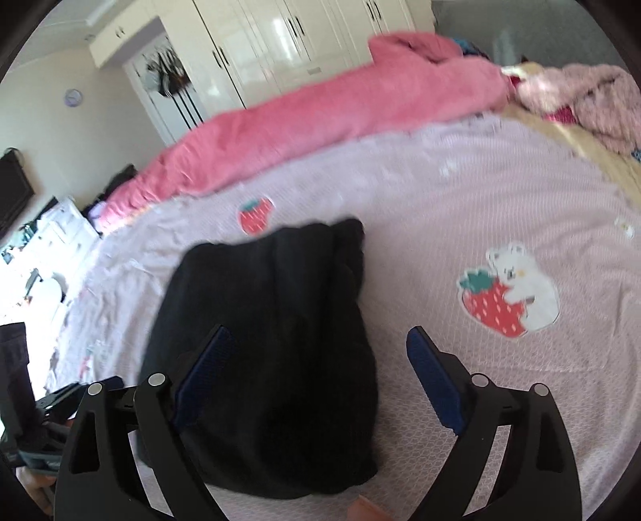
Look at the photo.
- pixel column 334, row 458 minus pixel column 473, row 428 depth: 4.9 cm
- greater camera distance (pixel column 276, row 317, pixel column 147, row 268): pixel column 147, row 268
- camera-to-pixel column 380, row 219 distance: 25.2 cm
- pixel column 248, row 303 z distance from camera: 17.4 cm
- depth of pixel column 495, row 359: 12.4 cm
- pixel column 276, row 317 to pixel column 473, row 428 straight line: 13.1 cm
- est. distance pixel column 495, row 359 to pixel column 380, row 219: 17.8 cm
